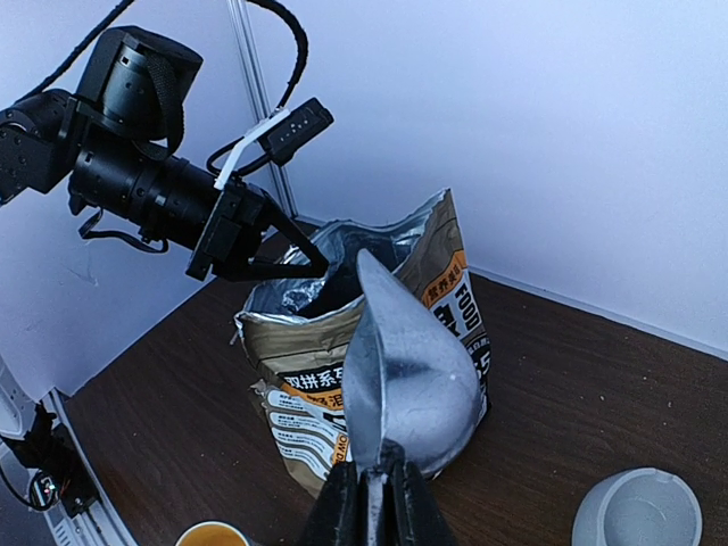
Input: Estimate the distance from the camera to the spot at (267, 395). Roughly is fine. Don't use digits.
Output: Thirty-three centimetres
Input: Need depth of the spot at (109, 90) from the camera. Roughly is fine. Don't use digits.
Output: Eighteen centimetres
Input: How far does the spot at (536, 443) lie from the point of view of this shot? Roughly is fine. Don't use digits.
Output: Forty-three centimetres
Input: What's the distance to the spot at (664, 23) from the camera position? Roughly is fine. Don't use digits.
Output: Thirty-one centimetres
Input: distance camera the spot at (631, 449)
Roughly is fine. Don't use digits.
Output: Thirty-nine centimetres
